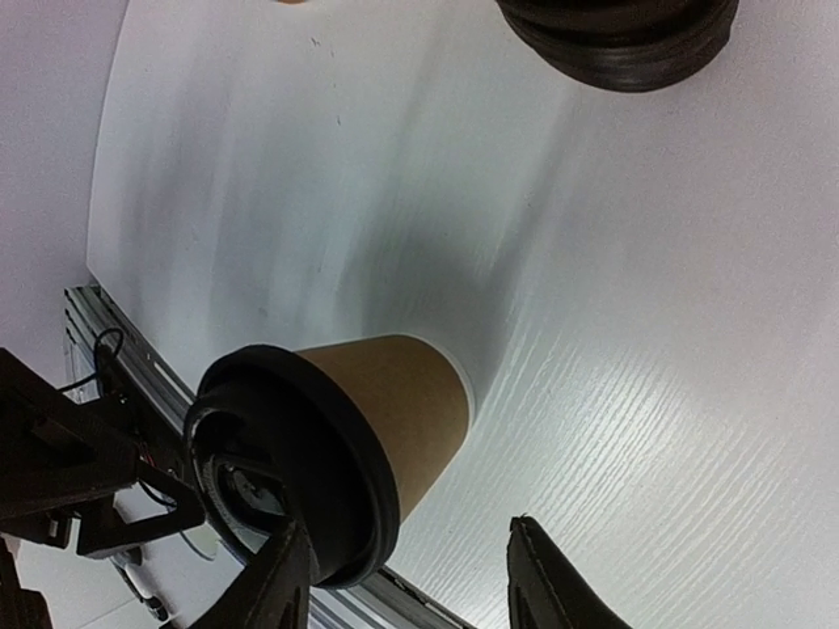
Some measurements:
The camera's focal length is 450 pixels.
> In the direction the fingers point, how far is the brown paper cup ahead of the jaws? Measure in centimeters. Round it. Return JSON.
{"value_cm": 7}
